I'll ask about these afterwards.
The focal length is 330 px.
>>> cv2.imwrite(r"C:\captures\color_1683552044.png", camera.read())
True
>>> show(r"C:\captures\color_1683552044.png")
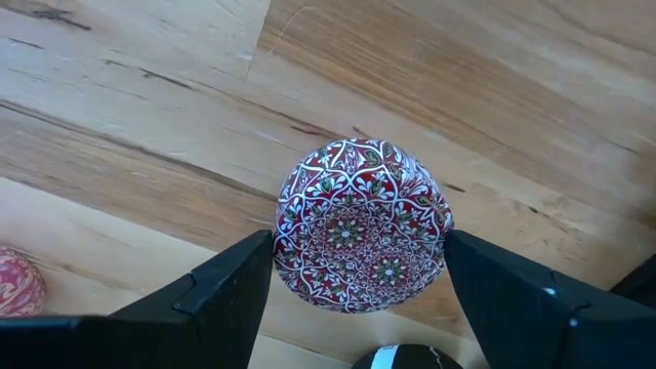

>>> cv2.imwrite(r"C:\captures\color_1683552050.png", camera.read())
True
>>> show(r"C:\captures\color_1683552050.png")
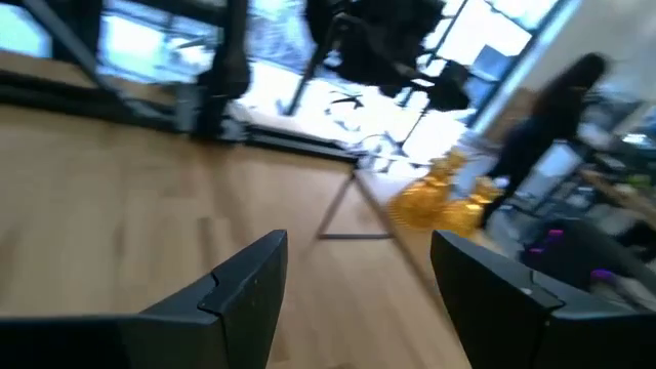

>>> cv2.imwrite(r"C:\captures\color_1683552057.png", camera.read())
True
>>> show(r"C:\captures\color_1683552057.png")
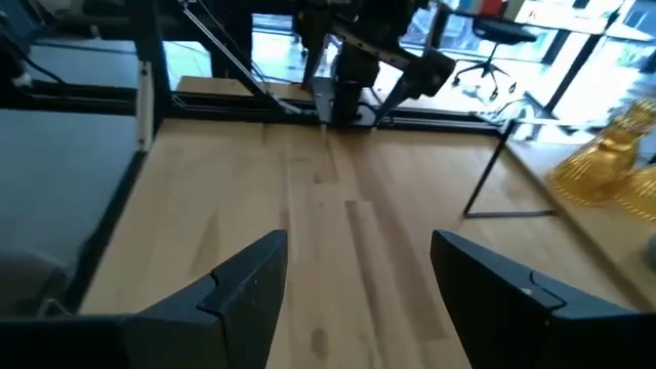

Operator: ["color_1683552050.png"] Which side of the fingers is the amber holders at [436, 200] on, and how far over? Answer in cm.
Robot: right by 12.9
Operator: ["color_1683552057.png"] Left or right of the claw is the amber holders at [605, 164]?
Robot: right
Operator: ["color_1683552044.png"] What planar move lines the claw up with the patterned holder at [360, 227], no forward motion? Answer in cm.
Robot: left by 0.3 / up by 0.7
